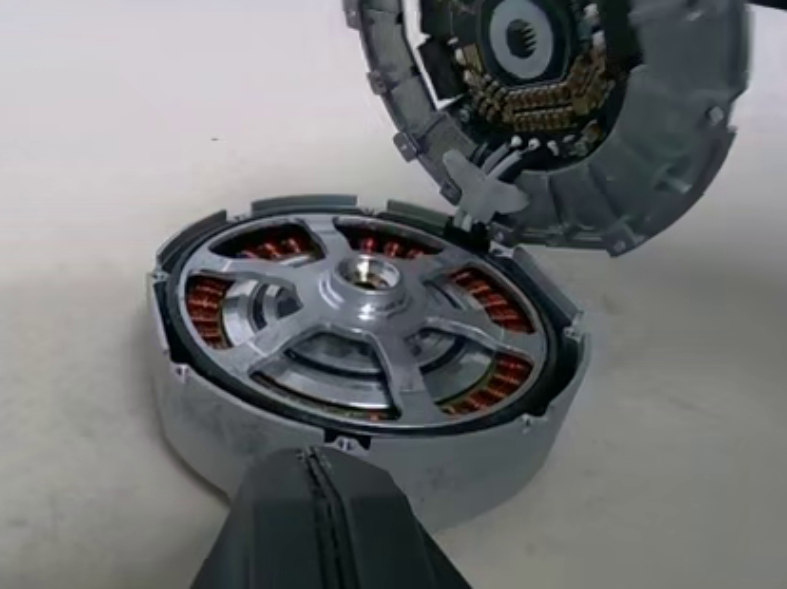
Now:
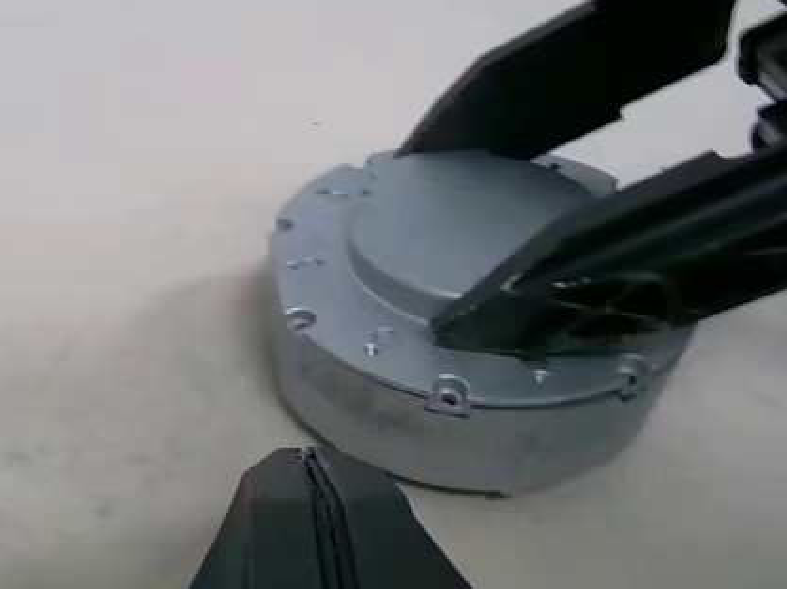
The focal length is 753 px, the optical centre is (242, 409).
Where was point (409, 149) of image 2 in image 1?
moved
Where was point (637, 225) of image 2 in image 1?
moved
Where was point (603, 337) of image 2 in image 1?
moved
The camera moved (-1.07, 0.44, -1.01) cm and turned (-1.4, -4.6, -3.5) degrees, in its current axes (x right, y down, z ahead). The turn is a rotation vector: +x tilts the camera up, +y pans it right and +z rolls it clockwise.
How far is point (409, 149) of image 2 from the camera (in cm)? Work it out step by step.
Match in image 1: it moved, so can't triangulate
Depth ~ 18.4 cm
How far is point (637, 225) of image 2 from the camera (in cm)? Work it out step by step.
Match in image 1: it moved, so can't triangulate
Depth ~ 11.6 cm
